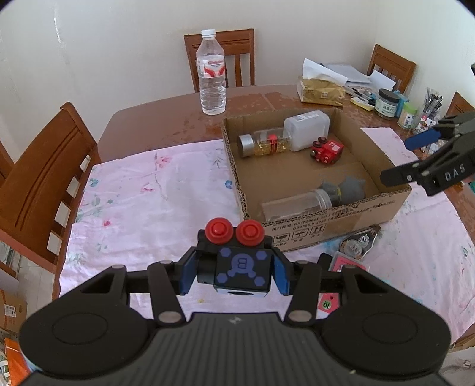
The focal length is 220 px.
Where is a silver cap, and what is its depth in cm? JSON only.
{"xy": [245, 141], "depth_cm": 36.2}
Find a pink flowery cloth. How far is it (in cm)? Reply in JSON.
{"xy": [144, 208], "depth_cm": 34.1}
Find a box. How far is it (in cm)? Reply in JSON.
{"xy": [264, 178], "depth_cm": 35.8}
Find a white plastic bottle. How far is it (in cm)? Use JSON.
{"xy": [210, 54], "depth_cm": 41.8}
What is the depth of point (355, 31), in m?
1.015
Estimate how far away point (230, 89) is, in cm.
64.3
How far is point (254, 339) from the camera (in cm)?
5.0
